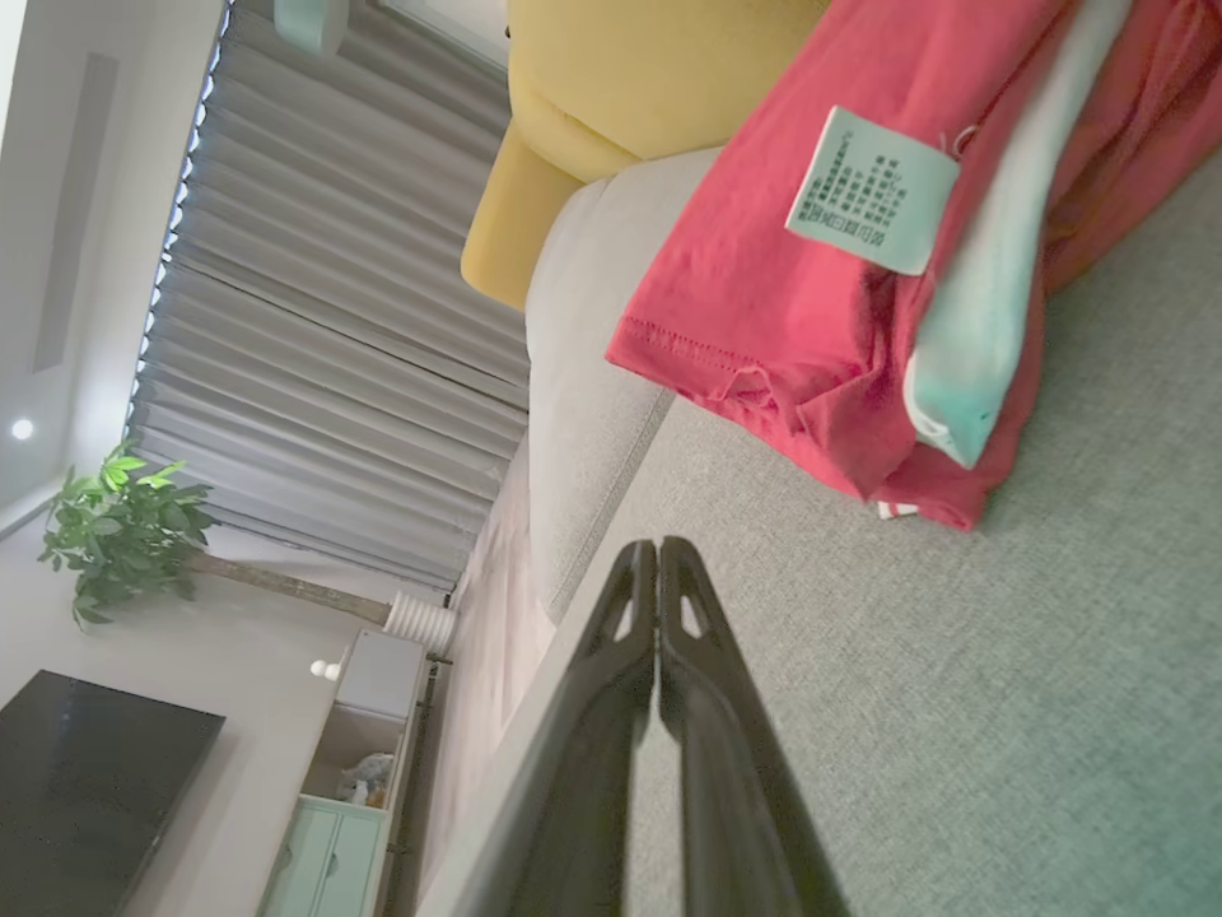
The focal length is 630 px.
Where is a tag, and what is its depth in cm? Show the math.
Position in the image: (868, 208)
Opposite edges: (809, 167), (940, 219)
Span in pixels = √((940 - 809)² + (219 - 167)²) = 141 px
Real span ≈ 3.2 cm
Distance = focal length × real span / span in pixels = 630 × 3.2 / 141 = 14.3 cm
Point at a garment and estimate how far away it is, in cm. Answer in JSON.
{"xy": [766, 326], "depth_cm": 19.0}
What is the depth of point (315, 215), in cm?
321.0
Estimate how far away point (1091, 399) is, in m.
0.14
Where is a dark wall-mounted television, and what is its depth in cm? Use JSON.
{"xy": [24, 838], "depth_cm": 189.7}
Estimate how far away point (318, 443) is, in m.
3.71
